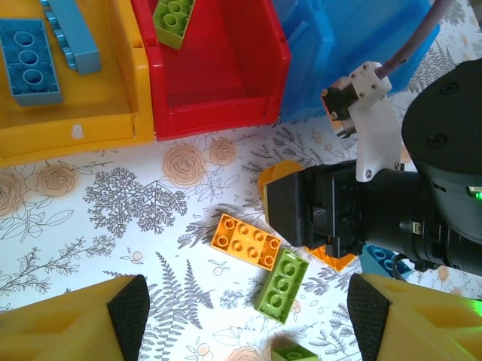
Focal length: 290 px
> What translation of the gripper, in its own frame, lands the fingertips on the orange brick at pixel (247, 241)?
0.1 centimetres right; 9.4 centimetres down; 14.8 centimetres forward
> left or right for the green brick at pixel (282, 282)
Right
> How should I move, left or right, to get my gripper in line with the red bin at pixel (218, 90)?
Left
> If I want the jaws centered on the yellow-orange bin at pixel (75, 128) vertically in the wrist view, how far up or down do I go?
1.4 centimetres up
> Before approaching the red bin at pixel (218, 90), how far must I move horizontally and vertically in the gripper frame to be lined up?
2.9 centimetres left; 2.3 centimetres up
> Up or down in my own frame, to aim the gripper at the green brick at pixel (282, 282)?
Down
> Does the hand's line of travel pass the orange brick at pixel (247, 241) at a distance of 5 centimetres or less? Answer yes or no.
No
